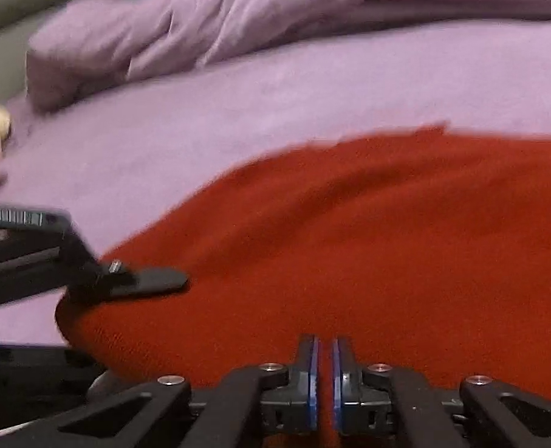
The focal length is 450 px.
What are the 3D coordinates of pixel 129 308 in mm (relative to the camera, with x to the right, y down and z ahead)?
(-68, 38, 200)

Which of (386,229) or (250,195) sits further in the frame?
(250,195)

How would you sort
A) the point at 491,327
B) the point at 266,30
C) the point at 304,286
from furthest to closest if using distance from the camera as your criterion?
the point at 266,30
the point at 304,286
the point at 491,327

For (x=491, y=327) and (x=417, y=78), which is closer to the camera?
(x=491, y=327)

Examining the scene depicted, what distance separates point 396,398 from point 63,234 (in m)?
0.154

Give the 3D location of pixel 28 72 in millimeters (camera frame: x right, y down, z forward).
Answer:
(-629, -380, 975)

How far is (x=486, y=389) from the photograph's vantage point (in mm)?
80

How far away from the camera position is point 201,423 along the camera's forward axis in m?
0.072

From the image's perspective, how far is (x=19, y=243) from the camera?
17.5 centimetres

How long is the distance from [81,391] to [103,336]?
0.165 ft

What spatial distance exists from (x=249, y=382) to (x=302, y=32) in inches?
30.32

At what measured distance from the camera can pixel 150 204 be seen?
39.4 cm

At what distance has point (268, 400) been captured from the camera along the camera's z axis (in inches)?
3.63

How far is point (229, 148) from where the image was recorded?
44.1 cm

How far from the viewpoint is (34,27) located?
4.425ft

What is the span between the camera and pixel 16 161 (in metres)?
0.770

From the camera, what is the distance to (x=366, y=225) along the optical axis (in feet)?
0.660

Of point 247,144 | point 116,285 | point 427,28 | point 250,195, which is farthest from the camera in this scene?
point 427,28

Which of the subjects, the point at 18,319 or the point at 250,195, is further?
the point at 18,319

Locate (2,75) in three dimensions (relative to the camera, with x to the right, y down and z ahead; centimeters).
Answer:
(-91.6, -49.0, 124.5)

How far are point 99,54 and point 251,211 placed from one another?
872 millimetres

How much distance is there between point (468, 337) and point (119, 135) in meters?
0.598

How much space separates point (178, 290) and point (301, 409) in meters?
0.120
